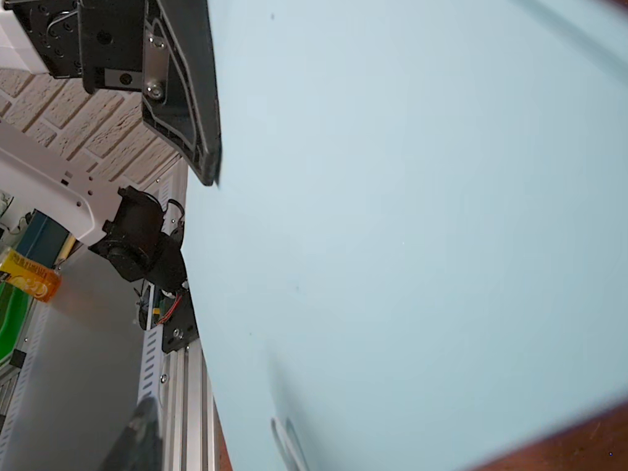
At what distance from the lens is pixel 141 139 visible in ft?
2.471

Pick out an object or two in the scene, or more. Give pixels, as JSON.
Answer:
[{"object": "pale paperclip", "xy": [294, 450]}]

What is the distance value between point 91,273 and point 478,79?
87.3cm

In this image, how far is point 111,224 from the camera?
46.6 cm

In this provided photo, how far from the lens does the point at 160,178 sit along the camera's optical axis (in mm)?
796

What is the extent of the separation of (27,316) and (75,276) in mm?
196

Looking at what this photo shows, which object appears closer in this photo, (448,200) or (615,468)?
(448,200)

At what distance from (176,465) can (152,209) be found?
0.873 feet

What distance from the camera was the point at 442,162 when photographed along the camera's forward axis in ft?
0.154

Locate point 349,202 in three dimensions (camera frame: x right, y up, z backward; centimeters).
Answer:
(0.5, 0.5, -6.1)

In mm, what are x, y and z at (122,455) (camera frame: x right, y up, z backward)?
(-34, -36, -73)

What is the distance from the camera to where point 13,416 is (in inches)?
27.47

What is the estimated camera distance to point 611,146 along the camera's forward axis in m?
0.039

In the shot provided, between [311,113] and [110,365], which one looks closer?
[311,113]

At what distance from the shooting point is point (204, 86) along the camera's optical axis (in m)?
0.121

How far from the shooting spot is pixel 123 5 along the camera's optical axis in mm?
152

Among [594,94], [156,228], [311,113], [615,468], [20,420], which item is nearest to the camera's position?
[594,94]

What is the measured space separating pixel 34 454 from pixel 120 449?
0.712 metres
